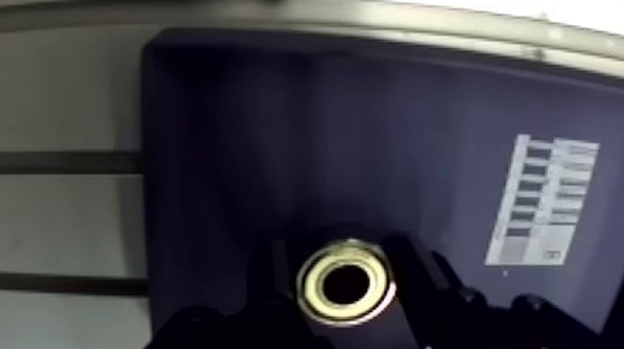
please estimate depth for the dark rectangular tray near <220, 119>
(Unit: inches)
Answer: Roughly 6.4 in.
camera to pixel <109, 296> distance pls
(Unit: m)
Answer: Roughly 0.190 m.
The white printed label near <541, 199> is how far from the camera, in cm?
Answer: Roughly 18.3 cm.
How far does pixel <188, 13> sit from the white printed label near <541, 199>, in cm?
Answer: Roughly 13.5 cm.
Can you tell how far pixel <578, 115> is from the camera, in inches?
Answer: Roughly 6.8 in.
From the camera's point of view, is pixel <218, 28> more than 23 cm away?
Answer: Nope.
